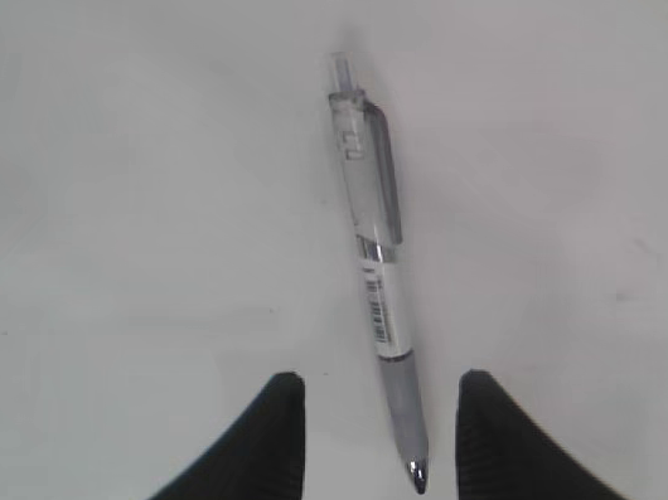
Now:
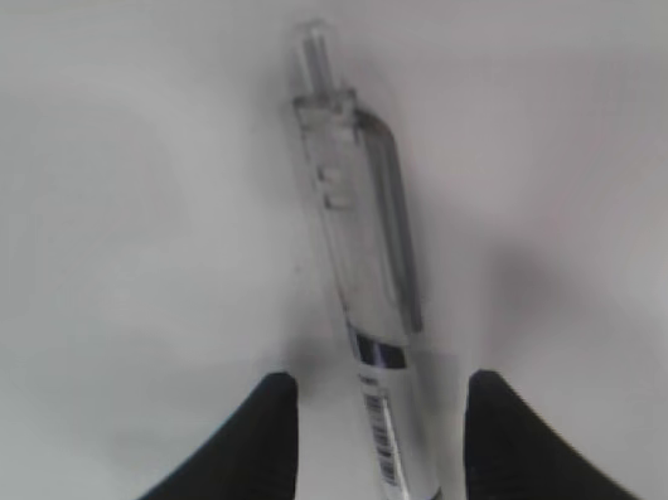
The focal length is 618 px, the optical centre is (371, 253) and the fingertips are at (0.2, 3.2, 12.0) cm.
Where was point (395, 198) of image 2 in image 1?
[387, 155]
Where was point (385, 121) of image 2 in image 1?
[381, 109]
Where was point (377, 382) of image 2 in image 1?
[374, 271]
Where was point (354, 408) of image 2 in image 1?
[357, 294]
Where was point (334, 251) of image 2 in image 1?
[350, 187]
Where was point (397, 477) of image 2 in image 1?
[385, 336]
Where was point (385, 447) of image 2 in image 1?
[377, 316]
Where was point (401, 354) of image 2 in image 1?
[390, 253]
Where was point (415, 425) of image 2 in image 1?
[399, 301]
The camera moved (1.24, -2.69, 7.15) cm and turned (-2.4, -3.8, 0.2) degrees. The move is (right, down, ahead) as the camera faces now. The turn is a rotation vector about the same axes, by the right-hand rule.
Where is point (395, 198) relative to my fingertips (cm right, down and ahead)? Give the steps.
Same point in image 1: (387, 155)
Lens distortion: small
Without the rotation = (387, 155) rotated by (2.4, 3.8, -0.2) degrees = (428, 128)
Parallax in y = 128 − 198 = -70 px
Pixels from centre = 128 − 253 = -125 px
Depth = (focal length × move down − pixels from centre × move ahead) / parallax = (618 × (-2.69) − (-125) × 7.15) / (-70) = (-1662.42 − (-893.75)) / (-70) = -768.67 / (-70) = 11.0 cm
Right of the camera = (x − centre x) × depth / focal length = (395 − 371) × 11.0 / 618 = 0.4 cm
Down from the camera = (y − centre y) × depth / focal length = (198 − 253) × 11.0 / 618 = -1.0 cm
From the fingertips = (right, down, depth) − fingertips = (0.4, -1.0, 11.0) − (0.2, 3.2, 12.0) = (0.2, -4.2, -1.0) cm
Would closing now pinch that exact spot? no
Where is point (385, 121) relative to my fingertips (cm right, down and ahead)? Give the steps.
Same point in image 1: (381, 109)
Lens distortion: small
Without the rotation = (381, 109) rotated by (2.4, 3.8, -0.2) degrees = (422, 81)
Parallax in y = 81 − 121 = -40 px
Pixels from centre = 81 − 253 = -172 px
Depth = (focal length × move down − pixels from centre × move ahead) / parallax = (618 × (-2.69) − (-172) × 7.15) / (-40) = (-1662.42 − (-1229.8)) / (-40) = -432.62 / (-40) = 10.8 cm
Right of the camera = (x − centre x) × depth / focal length = (385 − 371) × 10.8 / 618 = 0.2 cm
Down from the camera = (y − centre y) × depth / focal length = (121 − 253) × 10.8 / 618 = -2.3 cm
From the fingertips = (right, down, depth) − fingertips = (0.2, -2.3, 10.8) − (0.2, 3.2, 12.0) = (0.0, -5.5, -1.2) cm
Would closing now pinch that exact spot? no
